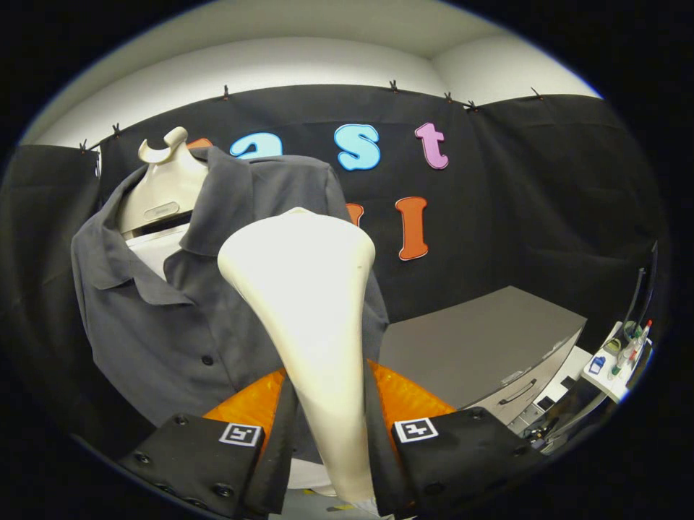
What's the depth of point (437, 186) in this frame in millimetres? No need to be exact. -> about 1096 millimeters
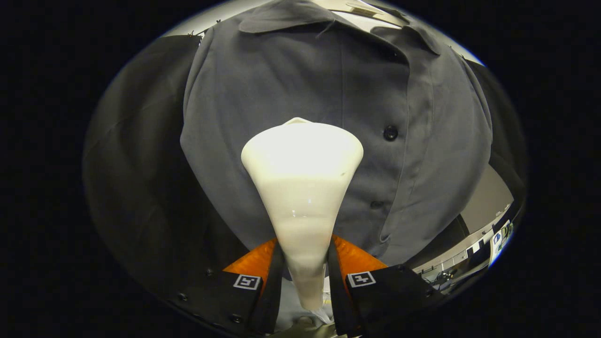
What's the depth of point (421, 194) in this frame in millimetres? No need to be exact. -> about 177 millimeters
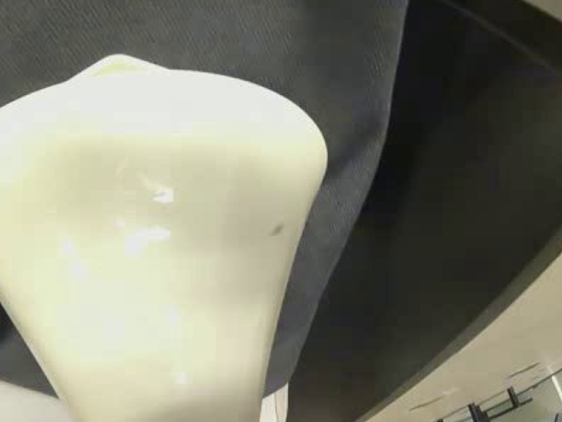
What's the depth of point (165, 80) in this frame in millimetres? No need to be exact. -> about 112 millimeters
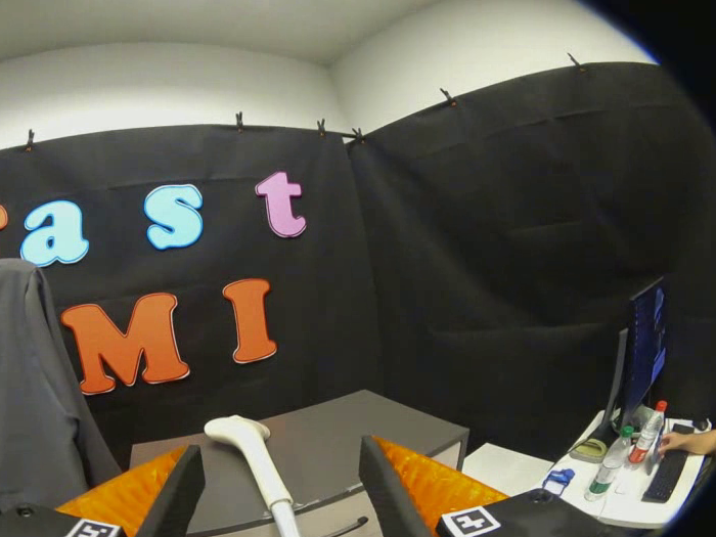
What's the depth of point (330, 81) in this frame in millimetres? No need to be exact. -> about 1966 millimeters
